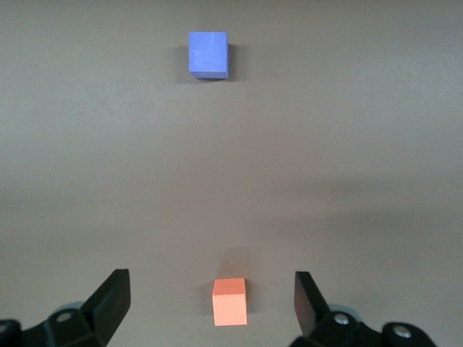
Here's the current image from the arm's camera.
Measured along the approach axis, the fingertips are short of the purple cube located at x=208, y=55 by 11.9 inches.
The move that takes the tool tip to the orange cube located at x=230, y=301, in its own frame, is 0.3 inches to the right, 8.4 inches down and 12.9 inches forward.
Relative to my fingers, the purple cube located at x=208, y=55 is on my left.
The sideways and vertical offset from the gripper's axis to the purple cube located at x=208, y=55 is 1.0 inches to the left and 8.4 inches up.
